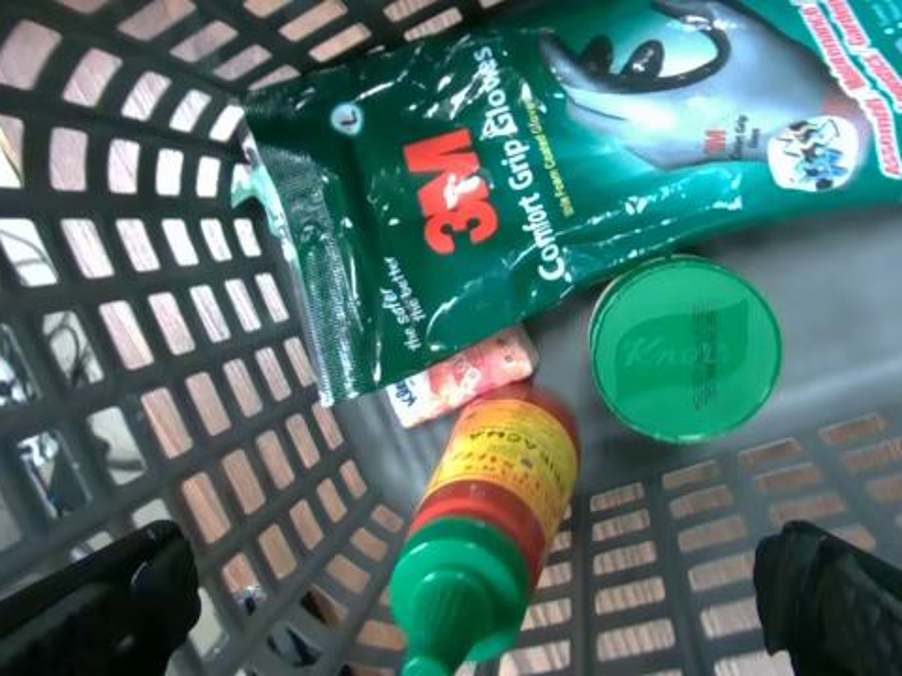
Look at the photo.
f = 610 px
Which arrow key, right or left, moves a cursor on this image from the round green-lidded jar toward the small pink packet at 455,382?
left
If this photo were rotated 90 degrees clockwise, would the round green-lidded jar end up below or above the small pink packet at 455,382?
below
